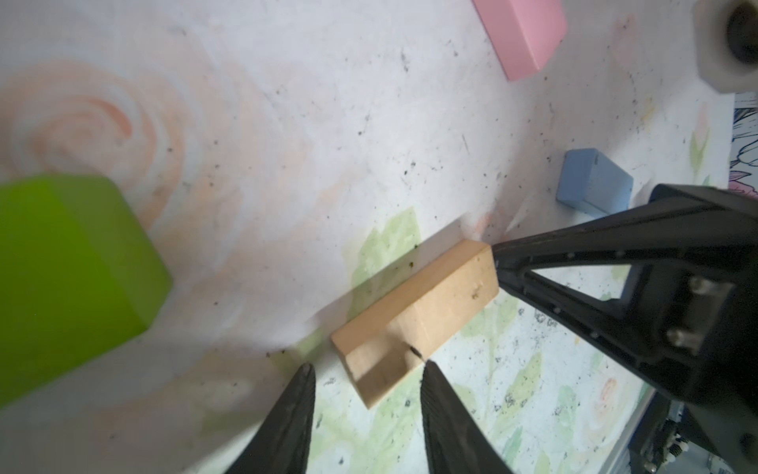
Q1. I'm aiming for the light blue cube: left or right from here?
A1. right

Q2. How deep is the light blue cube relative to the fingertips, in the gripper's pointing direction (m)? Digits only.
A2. 0.083

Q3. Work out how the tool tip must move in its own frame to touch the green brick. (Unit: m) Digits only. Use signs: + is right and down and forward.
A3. -0.047, -0.061, -0.025

